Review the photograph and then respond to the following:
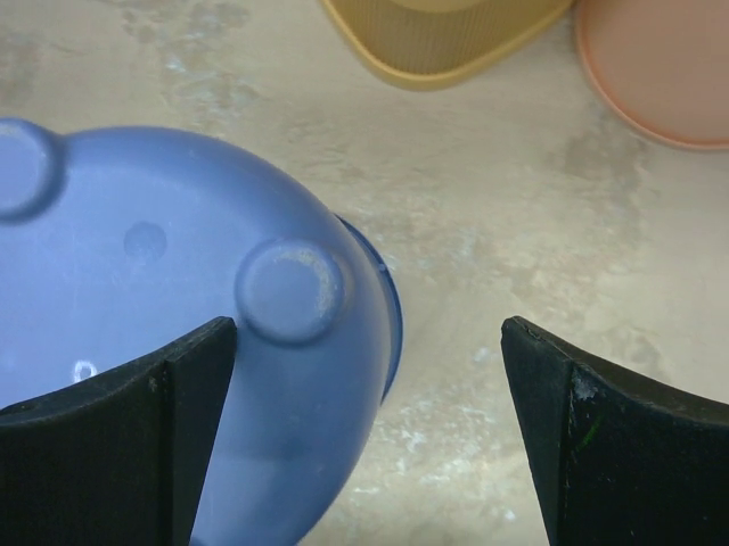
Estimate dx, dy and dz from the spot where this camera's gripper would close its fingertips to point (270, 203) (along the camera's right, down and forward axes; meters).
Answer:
(-0.035, -0.043, 0.009)

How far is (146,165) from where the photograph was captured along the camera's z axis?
152 mm

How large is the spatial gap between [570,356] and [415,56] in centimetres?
35.5

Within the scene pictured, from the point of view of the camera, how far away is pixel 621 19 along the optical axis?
365 mm

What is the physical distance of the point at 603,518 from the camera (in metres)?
0.086

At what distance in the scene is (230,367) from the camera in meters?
0.144

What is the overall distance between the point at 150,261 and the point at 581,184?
0.395 metres

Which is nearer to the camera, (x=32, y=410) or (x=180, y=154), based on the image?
(x=32, y=410)

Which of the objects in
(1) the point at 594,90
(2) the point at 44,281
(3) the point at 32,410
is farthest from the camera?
(1) the point at 594,90

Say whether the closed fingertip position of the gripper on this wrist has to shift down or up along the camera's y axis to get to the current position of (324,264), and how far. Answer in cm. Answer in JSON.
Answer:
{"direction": "up", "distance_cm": 2.0}

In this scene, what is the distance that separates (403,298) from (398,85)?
0.204m

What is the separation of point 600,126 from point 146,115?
1.450ft

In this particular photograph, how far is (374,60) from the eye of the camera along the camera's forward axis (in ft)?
1.362

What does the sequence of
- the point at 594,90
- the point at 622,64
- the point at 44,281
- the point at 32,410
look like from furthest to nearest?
1. the point at 594,90
2. the point at 622,64
3. the point at 44,281
4. the point at 32,410

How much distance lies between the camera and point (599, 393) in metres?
0.087

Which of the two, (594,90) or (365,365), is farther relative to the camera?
(594,90)

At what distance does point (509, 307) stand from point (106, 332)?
0.346 m

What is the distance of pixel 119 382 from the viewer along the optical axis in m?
0.091

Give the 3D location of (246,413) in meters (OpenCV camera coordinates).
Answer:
(-0.042, 0.045, 0.150)

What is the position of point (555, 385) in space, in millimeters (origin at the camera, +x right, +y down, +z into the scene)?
(45, 26, 108)

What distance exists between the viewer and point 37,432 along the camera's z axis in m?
0.062

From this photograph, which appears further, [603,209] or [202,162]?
[603,209]

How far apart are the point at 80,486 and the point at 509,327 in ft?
0.393

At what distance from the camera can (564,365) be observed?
0.338ft

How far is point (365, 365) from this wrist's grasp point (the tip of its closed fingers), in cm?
2.1

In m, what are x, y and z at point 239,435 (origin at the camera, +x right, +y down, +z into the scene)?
(-0.045, 0.053, 0.150)

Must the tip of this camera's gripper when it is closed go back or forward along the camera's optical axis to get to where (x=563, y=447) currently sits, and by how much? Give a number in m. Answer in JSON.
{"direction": "back", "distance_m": 0.046}
